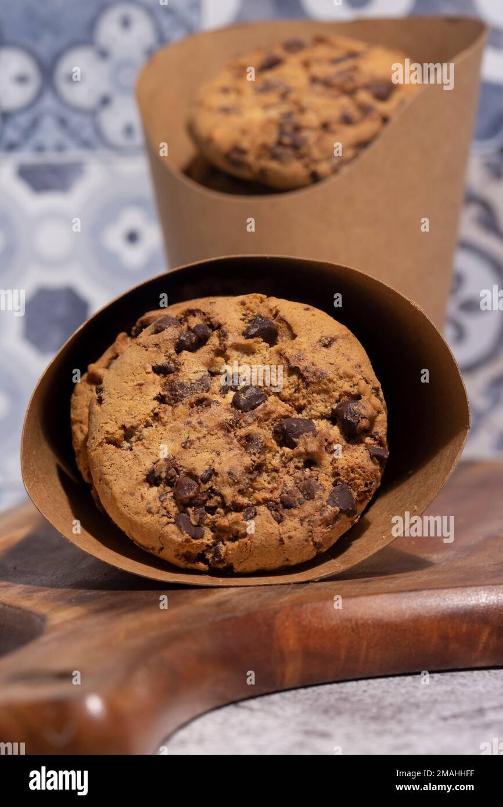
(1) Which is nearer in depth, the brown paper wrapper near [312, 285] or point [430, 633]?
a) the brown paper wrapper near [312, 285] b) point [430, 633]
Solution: b
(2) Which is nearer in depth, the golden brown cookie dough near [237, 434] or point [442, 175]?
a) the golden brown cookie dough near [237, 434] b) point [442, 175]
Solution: a
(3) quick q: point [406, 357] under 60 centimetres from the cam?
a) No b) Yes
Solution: b
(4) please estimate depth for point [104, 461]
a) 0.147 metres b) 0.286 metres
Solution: b
